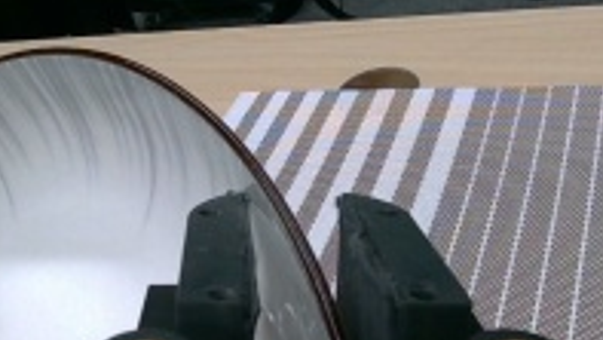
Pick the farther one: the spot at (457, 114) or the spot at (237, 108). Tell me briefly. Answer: The farther one is the spot at (237, 108).
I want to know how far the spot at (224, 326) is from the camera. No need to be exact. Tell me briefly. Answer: That's 0.07 meters.
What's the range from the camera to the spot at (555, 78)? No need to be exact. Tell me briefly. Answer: I'd estimate 0.37 meters.
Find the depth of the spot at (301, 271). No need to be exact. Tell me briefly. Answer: It's 0.09 meters away.
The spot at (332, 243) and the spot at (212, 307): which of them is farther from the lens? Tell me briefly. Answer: I'd go with the spot at (332, 243).
